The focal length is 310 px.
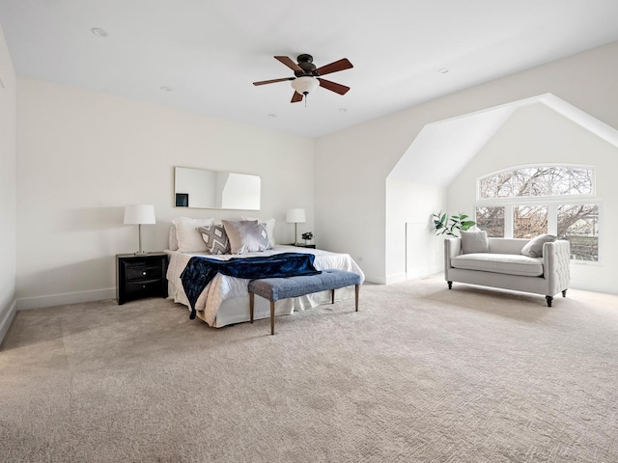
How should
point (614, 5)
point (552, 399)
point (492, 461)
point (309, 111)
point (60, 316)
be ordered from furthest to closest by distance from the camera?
1. point (309, 111)
2. point (60, 316)
3. point (614, 5)
4. point (552, 399)
5. point (492, 461)

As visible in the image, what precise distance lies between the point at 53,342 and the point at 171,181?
263cm

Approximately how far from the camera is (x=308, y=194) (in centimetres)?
635

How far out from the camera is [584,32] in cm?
282

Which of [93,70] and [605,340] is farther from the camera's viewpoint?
[93,70]

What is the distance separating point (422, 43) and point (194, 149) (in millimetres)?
3477

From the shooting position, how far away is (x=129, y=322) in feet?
10.5

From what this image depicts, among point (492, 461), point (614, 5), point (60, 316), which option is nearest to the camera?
point (492, 461)

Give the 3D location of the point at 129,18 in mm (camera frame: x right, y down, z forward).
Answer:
(-1500, -1784, 2609)

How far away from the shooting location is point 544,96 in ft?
11.5

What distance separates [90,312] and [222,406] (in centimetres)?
272

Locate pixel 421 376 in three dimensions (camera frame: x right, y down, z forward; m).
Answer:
(0.76, 0.98, 2.11)

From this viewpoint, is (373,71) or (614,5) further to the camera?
(373,71)

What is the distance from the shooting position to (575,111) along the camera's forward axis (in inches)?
134

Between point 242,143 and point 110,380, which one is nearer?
point 110,380

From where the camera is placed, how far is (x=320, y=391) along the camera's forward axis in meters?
1.92

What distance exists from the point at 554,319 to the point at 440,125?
292 centimetres

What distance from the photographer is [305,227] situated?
6.29 metres

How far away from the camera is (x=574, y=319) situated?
130 inches

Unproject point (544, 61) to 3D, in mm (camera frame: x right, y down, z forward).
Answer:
(2519, -1826, 3338)

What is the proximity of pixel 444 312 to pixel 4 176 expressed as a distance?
4.78 metres

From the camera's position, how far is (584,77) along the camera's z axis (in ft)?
10.4

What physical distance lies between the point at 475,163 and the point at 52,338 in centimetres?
682
